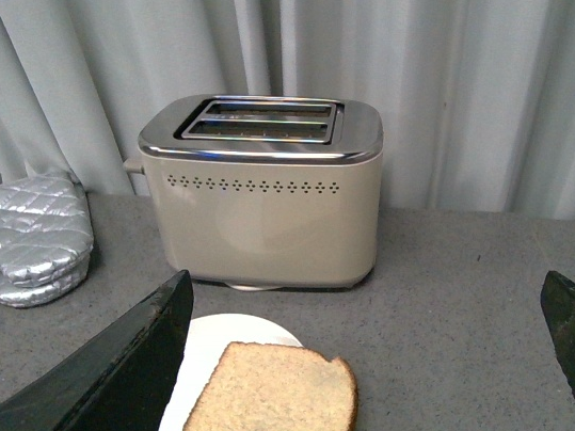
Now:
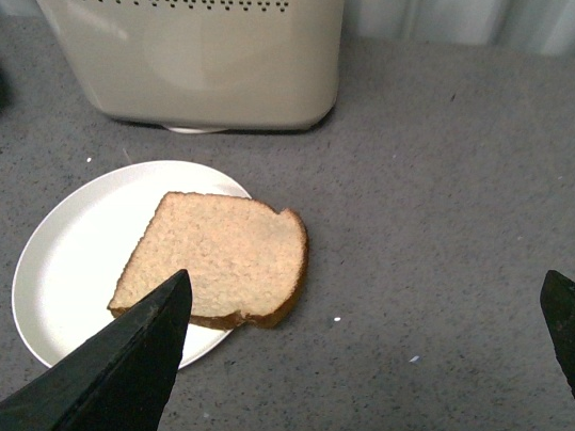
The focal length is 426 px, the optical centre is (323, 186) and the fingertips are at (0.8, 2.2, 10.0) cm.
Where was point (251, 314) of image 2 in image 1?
out of view
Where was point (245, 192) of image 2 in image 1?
[299, 342]
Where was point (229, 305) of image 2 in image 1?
out of view
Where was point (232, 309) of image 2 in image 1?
out of view
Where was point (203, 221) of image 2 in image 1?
[262, 368]
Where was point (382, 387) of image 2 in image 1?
out of view
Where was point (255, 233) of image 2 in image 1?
[309, 379]
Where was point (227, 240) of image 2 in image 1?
[284, 386]
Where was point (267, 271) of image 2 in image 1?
[320, 416]
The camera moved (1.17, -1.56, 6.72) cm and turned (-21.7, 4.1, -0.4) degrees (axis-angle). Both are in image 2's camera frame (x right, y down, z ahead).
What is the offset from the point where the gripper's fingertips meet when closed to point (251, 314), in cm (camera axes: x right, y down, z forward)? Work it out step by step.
Same point in image 1: out of view, so can't triangulate
Estimated depth ≈ 27.6 cm
Right of the camera = (x - centre x) · depth / focal length = (251 - 323) · 27.6 / 426 = -4.7 cm
Down from the camera = (y - centre y) · depth / focal length = (314 - 186) · 27.6 / 426 = 8.3 cm
Offset = (right, down, depth) - fingertips = (-4.7, 8.3, 27.6) - (0.8, 2.2, 10.0) = (-5.5, 6.1, 17.6) cm
Between the fingers? no
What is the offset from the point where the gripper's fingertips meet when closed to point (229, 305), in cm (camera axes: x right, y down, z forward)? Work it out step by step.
Same point in image 1: out of view, so can't triangulate
Estimated depth ≈ 28.4 cm
Right of the camera = (x - centre x) · depth / focal length = (229 - 323) · 28.4 / 426 = -6.3 cm
Down from the camera = (y - centre y) · depth / focal length = (305 - 186) · 28.4 / 426 = 7.9 cm
Offset = (right, down, depth) - fingertips = (-6.3, 7.9, 28.4) - (0.8, 2.2, 10.0) = (-7.1, 5.7, 18.4) cm
Between the fingers? no
